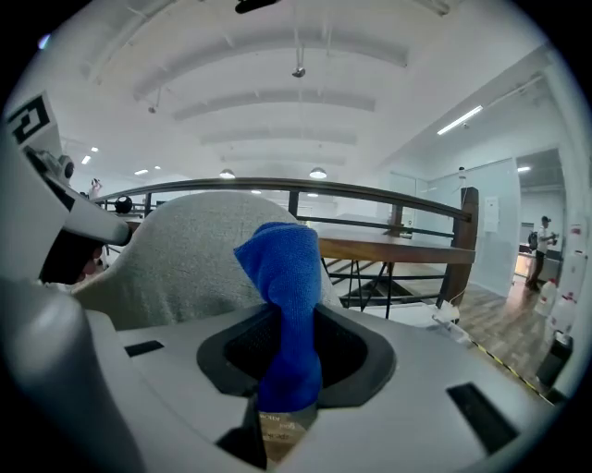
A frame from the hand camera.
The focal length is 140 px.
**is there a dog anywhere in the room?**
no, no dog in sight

**Any idea how far the blue cloth at (285, 306) is from the surface at (302, 161) (m)? Tell me briefly.**
5.93 metres or so.

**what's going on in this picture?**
a gripper is holding up a blue cloth in front of a grey rounded chair back, inside a bright white room with a dark railing and a person standing off to the right.

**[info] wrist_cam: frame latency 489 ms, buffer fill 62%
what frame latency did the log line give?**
489 ms

